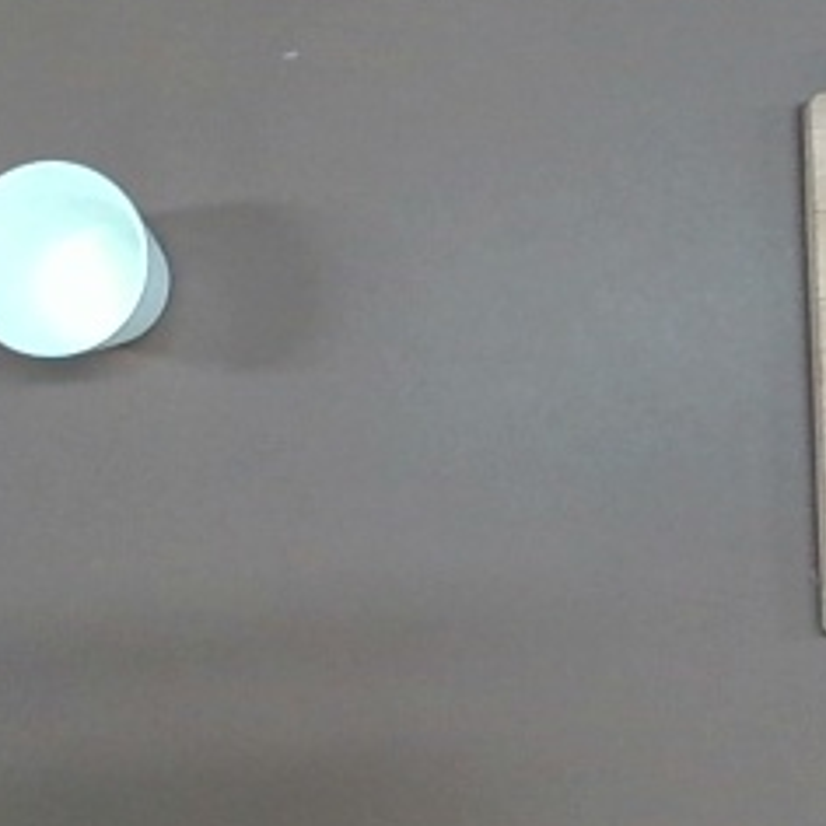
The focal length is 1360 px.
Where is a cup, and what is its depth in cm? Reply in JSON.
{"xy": [61, 267], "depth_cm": 56.1}
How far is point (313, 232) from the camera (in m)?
0.607
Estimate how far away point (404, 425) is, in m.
0.607
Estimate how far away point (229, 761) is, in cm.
61.0
